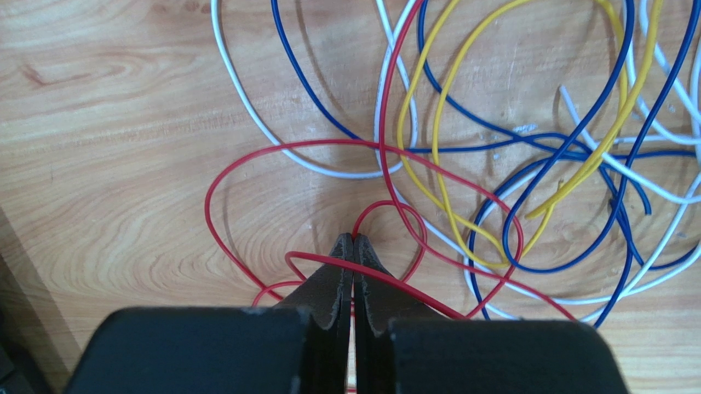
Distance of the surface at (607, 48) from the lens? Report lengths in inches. 4.6 inches, roughly.
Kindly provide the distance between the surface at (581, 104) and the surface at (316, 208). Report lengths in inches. Approximately 4.1 inches.
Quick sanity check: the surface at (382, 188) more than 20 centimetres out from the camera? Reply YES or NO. NO
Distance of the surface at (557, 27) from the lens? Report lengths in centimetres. Depth: 11.6 centimetres.
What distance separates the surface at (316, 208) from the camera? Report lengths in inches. The surface at (316, 208) sits about 5.8 inches away.
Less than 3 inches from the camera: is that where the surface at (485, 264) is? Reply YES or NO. NO
